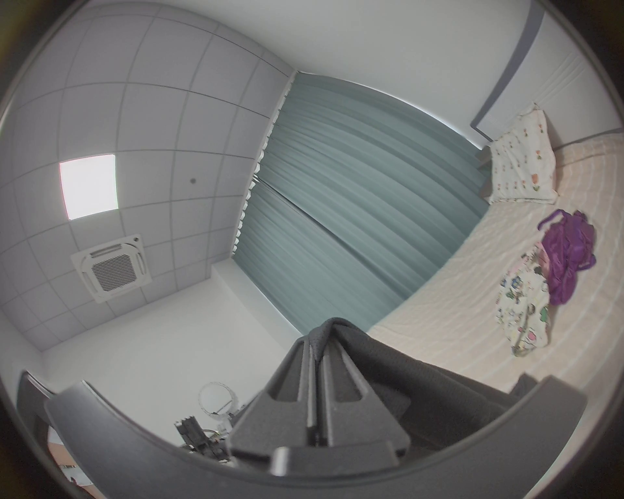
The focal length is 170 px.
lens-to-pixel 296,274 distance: 2.44 metres
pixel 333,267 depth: 2.08 metres
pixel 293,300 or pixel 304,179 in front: Pixel 304,179
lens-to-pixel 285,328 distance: 2.67 metres
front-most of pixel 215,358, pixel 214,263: Pixel 215,358
